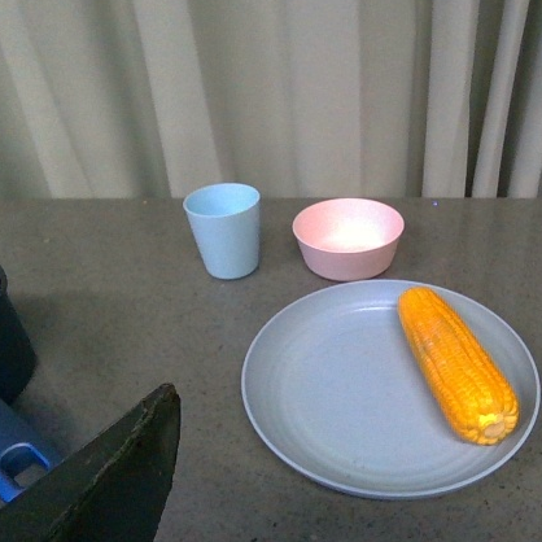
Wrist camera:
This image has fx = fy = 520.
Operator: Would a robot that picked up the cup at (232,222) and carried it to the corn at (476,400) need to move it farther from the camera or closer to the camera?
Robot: Closer.
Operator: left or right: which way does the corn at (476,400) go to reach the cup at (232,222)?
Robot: Left.
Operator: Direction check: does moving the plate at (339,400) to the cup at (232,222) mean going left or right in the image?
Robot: Left.
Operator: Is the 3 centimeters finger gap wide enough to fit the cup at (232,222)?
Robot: Nope.
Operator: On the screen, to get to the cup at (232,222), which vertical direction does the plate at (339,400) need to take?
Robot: Up.
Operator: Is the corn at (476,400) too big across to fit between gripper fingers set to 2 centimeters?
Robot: Yep.
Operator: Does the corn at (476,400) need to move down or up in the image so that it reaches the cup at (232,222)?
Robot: Up.
